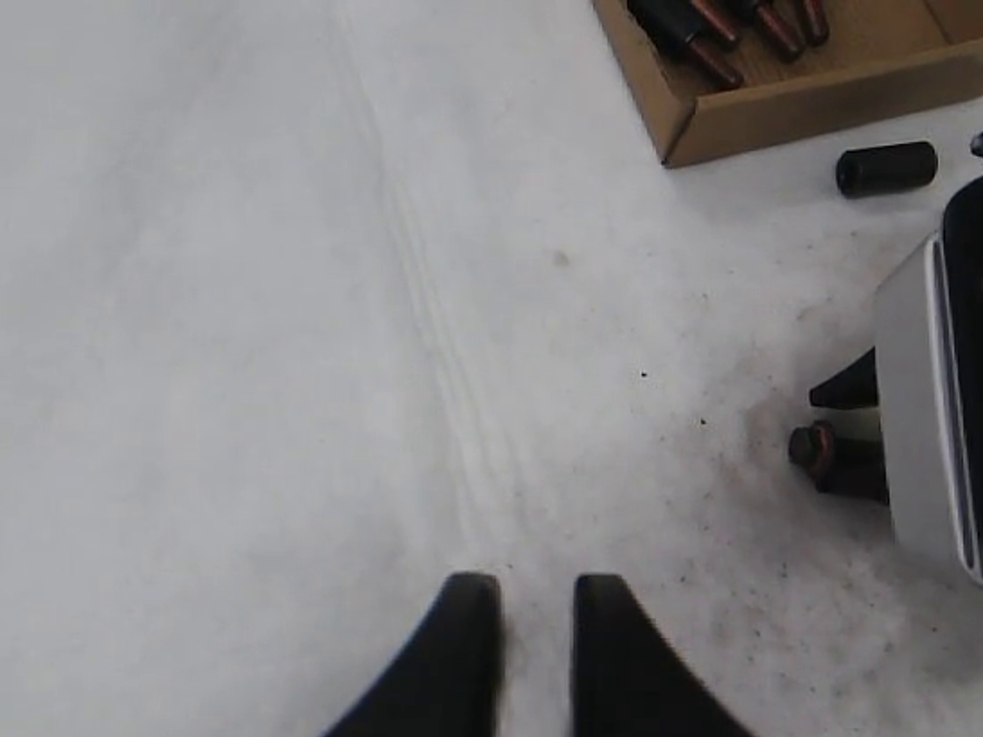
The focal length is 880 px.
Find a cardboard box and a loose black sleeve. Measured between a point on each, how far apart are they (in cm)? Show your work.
Cardboard box: pixel (840, 99), depth ≈ 34.6 cm
Loose black sleeve: pixel (888, 166), depth ≈ 34.7 cm
Offset across the image ≈ 3.2 cm
Depth offset = 34.7 - 34.6 = 0.1 cm
Total distance = √(offset across the image² + depth offset²) = √(3.2² + 0.1²) = 3.2 cm
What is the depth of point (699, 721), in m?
0.08
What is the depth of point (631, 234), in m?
0.34
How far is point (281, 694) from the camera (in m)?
0.27
